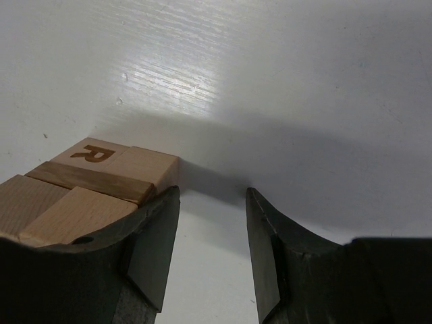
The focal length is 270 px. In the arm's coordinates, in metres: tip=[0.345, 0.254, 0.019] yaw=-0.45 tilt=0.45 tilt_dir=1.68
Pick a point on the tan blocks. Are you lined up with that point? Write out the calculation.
Tan blocks: at (82, 192)
Going straight down, the gripper lands at: (214, 187)
Offset right in the image ≈ -0.047 m
Offset up in the image ≈ 0.019 m
Image right, in the arm's axes = (cos(yaw), sin(yaw)) = (cos(-0.45), sin(-0.45)) = (0.900, -0.435)
Image up, in the arm's axes = (-sin(yaw), cos(yaw)) = (0.435, 0.900)
Move = offset right × image right + offset up × image up = -0.047 × (0.900, -0.435) + 0.019 × (0.435, 0.900) = (-0.034, 0.038) m
Target = tip + move = (0.345, 0.254) + (-0.034, 0.038) = (0.311, 0.292) m
Distance to move = √((-0.034)² + 0.038²) = 0.051 m
Lined up (within 0.02 m)? 0.051 ≥ 0.02, so no
